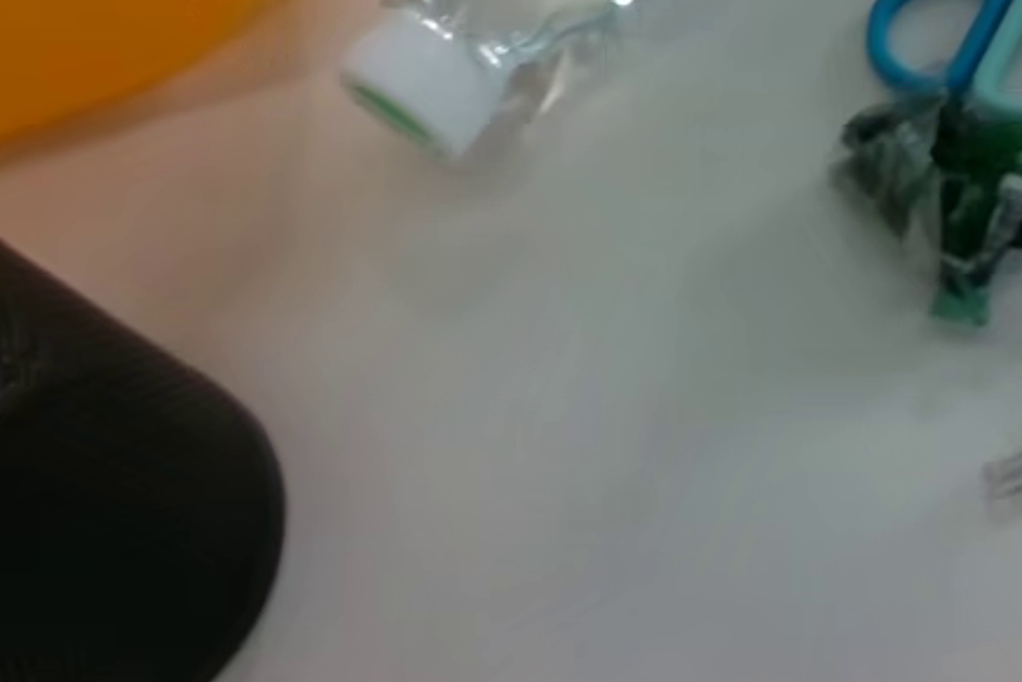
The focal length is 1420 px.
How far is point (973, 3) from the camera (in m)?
0.308
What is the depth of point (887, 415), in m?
0.276
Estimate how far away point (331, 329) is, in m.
0.313
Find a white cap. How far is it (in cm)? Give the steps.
Pixel: (413, 73)
Edge pixels: (362, 42), (489, 121)
Apparent size = sqrt((489 - 362)**2 + (121 - 42)**2) = 150 px
Physical size ~ 3.0 cm
Distance from the camera = focal length * physical size / apparent size = 1420 * 3.0 / 150 = 28.4 cm
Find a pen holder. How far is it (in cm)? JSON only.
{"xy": [90, 500], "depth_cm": 23.7}
